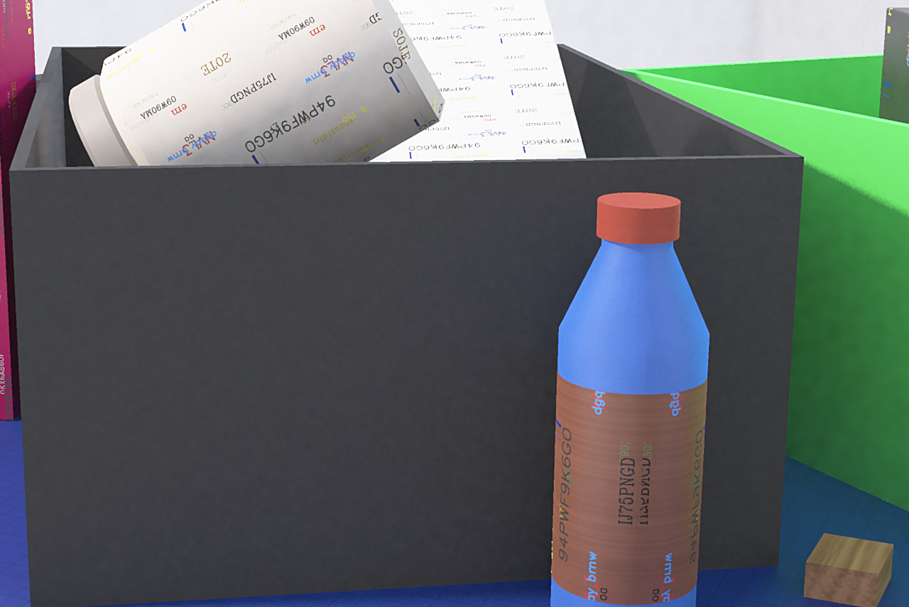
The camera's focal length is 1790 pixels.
What depth would a depth sensor at the camera report for point x=228, y=257? (Unit: cm) No need to be exact. Answer in a sentence. Judging by eye, point x=228, y=257 is 66 cm from the camera.
quick check: point x=807, y=256 or the bottle near x=630, y=419 closer to cam? Answer in a sentence. Out of point x=807, y=256 and the bottle near x=630, y=419, closest to the camera is the bottle near x=630, y=419.
How far off is the jar near x=260, y=87 from whoever took this picture? (Unit: cm) No need to be exact. Answer in a sentence. The jar near x=260, y=87 sits 69 cm from the camera.
Which has the larger depth value, point x=79, y=159 or point x=79, y=458? Answer in a sentence. Between point x=79, y=159 and point x=79, y=458, the greater distance from the camera belongs to point x=79, y=159.
How far does the camera sit from the block near x=848, y=571? (Unit: cm) No need to be exact. Answer in a sentence. The camera's distance to the block near x=848, y=571 comes out to 70 cm.
Estimate the camera's range to point x=33, y=202. (Unit: cm) No need to be exact. Answer in a sentence. Judging by eye, point x=33, y=202 is 65 cm from the camera.
